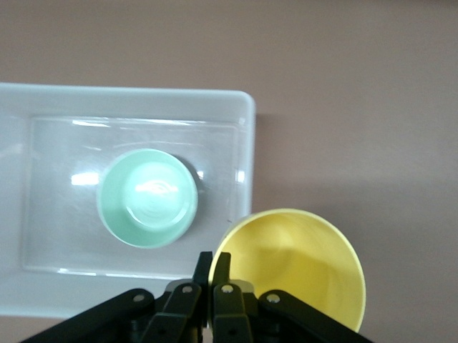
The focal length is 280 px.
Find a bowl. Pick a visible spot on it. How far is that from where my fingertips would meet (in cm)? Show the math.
Where the fingertips would meet: pixel (213, 279), depth ≈ 16.4 cm
Bowl: pixel (148, 198), depth ≈ 37.8 cm
Ahead = object depth - fingertip depth = 37.8 - 16.4 = 21.4 cm
Right of the fingertips ≈ -10.2 cm
Down from the fingertips ≈ -3.0 cm
Distance = sqrt(ahead^2 + right^2 + down^2) = sqrt(21.4^2 + (-10.2)^2 + (-3.0)^2) = 23.9 cm
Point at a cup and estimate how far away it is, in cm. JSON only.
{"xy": [297, 268], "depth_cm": 19.1}
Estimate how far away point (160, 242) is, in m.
0.339
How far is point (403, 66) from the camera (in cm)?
37.9
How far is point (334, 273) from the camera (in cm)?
16.2
